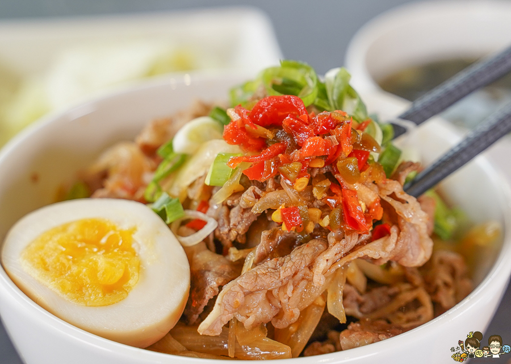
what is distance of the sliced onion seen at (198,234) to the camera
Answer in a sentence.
In camera coordinates, the sliced onion seen at (198,234) has a depth of 0.225 m.

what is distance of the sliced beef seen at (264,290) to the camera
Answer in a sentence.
In camera coordinates, the sliced beef seen at (264,290) has a depth of 0.205 m.

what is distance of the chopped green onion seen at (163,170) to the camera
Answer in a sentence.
In camera coordinates, the chopped green onion seen at (163,170) has a depth of 0.249 m.

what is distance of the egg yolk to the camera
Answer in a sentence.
In camera coordinates, the egg yolk has a depth of 0.213 m.

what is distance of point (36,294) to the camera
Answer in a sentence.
In camera coordinates, point (36,294) has a depth of 0.205 m.

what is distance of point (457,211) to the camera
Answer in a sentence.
In camera coordinates, point (457,211) has a depth of 0.276 m.

